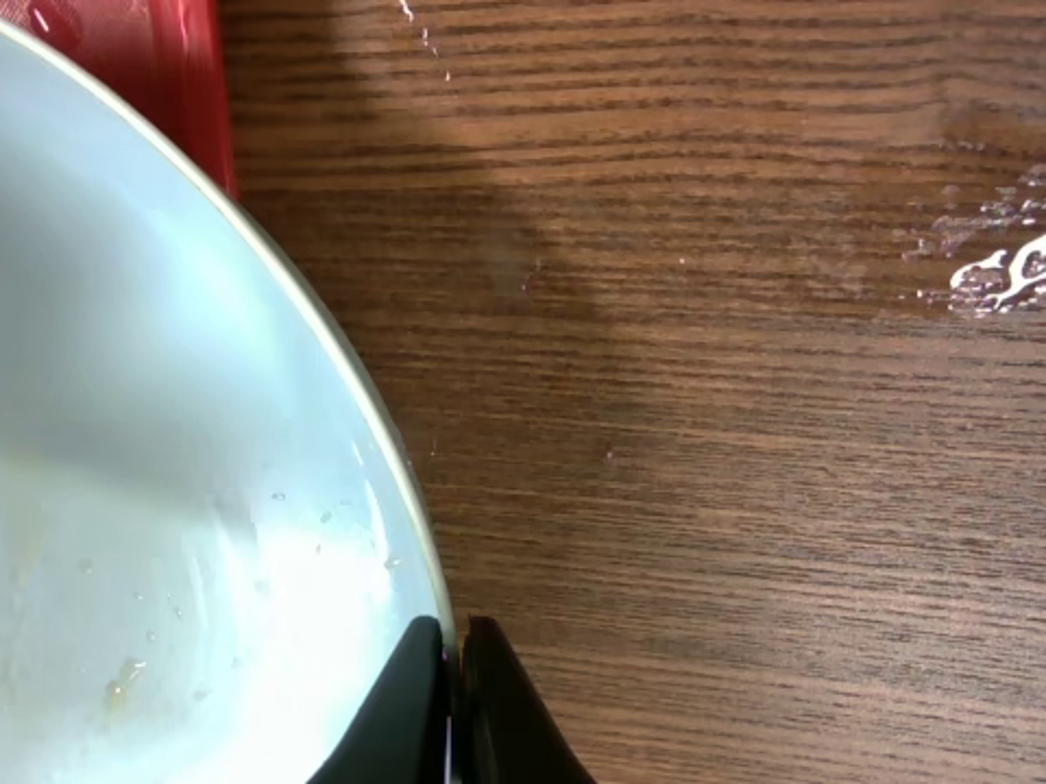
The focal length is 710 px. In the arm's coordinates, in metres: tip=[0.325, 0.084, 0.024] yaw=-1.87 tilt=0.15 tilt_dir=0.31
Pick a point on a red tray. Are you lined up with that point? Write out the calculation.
Red tray: pixel (142, 42)
Spot straight below the gripper: (470, 526)
Gap right in the picture: about -0.051 m
Gap up in the picture: about 0.081 m
Picture right, in the arm's axes = (cos(yaw), sin(yaw)) = (cos(-1.87), sin(-1.87)) = (-0.295, -0.956)
Picture up, in the arm's axes = (-sin(yaw), cos(yaw)) = (0.956, -0.295)
Move = gap right * picture right + gap up * picture up = -0.051 * (-0.295, -0.956) + 0.081 * (0.956, -0.295) = (0.092, 0.025) m
Target = tip + move = (0.325, 0.084) + (0.092, 0.025) = (0.417, 0.109) m
Distance to move = sqrt(0.092^2 + 0.025^2) = 0.095 m
Lined up (within 0.02 m)? 0.095 >= 0.02, so no
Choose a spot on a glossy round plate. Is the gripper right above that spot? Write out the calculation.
Glossy round plate: pixel (99, 556)
Spot straight below the gripper: (470, 526)
Gap right in the picture: about -0.060 m
Gap up in the picture: about 0.000 m
Picture right, in the arm's axes = (cos(yaw), sin(yaw)) = (cos(-1.87), sin(-1.87)) = (-0.295, -0.956)
Picture up, in the arm's axes = (-sin(yaw), cos(yaw)) = (0.956, -0.295)
Move = gap right * picture right + gap up * picture up = -0.060 * (-0.295, -0.956) + 0.000 * (0.956, -0.295) = (0.018, 0.057) m
Target = tip + move = (0.325, 0.084) + (0.018, 0.057) = (0.343, 0.141) m
Distance to move = sqrt(0.018^2 + 0.057^2) = 0.060 m
Lined up (within 0.02 m)? 0.060 >= 0.02, so no
